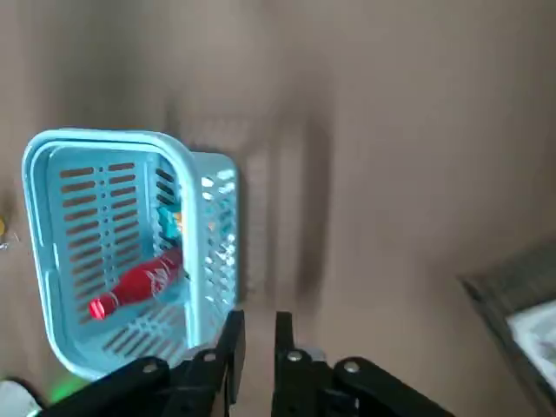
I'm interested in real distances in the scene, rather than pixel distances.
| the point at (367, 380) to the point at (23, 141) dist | 75.7 centimetres |
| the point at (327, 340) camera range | 52.9 centimetres |
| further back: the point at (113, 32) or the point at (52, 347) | The point at (113, 32) |
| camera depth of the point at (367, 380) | 9.6 centimetres |
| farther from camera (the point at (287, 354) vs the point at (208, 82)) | The point at (208, 82) |
